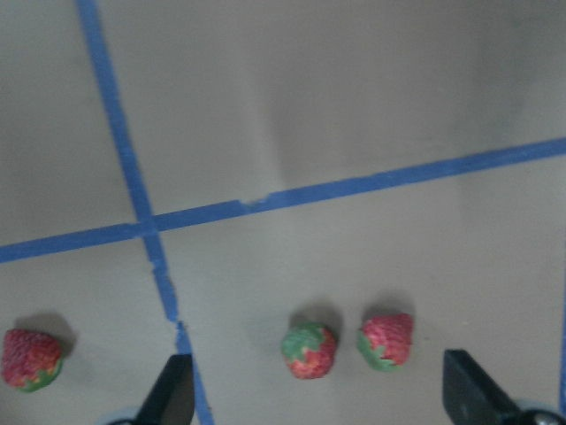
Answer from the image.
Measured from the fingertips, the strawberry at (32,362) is 0.173m away.
